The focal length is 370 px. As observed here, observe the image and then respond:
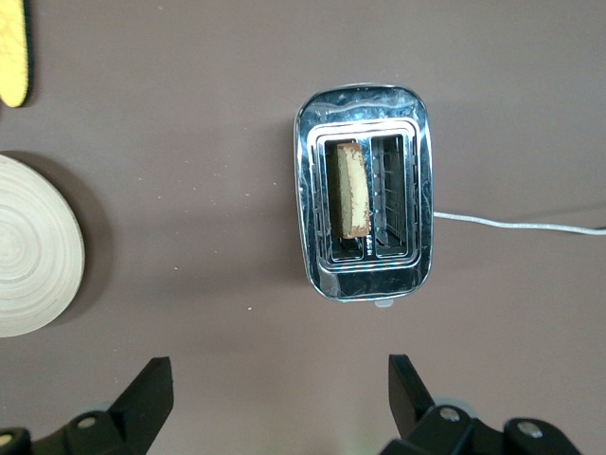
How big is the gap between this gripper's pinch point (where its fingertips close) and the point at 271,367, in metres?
0.520

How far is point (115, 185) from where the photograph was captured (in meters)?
0.591

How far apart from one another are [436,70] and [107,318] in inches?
26.77

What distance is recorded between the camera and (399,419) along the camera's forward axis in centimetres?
13.1

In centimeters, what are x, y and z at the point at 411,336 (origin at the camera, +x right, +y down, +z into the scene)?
(18.5, 18.8, 63.8)

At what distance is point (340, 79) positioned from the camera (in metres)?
0.561

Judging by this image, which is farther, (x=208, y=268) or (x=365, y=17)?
(x=208, y=268)

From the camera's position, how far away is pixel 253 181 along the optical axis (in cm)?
58.8

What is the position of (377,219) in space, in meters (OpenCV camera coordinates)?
(0.094, -0.013, 0.482)

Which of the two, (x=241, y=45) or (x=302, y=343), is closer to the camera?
(x=241, y=45)

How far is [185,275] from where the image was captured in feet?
2.024

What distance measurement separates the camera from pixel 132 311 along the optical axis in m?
0.630

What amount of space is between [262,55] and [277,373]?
52.9 cm

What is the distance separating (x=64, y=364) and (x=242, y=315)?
0.336 m

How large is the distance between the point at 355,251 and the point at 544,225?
0.376 metres

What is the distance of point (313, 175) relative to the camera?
1.345 feet

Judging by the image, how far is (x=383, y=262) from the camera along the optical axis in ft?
1.405

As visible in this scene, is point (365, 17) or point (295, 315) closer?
point (365, 17)

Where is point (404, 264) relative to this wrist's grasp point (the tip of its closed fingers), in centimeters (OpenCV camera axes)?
(12.7, -1.8, 26.4)

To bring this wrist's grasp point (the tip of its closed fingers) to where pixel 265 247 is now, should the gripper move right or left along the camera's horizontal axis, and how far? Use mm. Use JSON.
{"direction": "left", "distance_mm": 55}

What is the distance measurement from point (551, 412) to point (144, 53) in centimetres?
92.8

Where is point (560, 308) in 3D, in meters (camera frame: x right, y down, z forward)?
(0.441, 0.137, 0.628)

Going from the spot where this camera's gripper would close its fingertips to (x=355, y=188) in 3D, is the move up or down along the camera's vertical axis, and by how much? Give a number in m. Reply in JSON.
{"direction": "up", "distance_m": 0.103}

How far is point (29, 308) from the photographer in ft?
2.002

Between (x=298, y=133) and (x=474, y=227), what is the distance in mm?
364
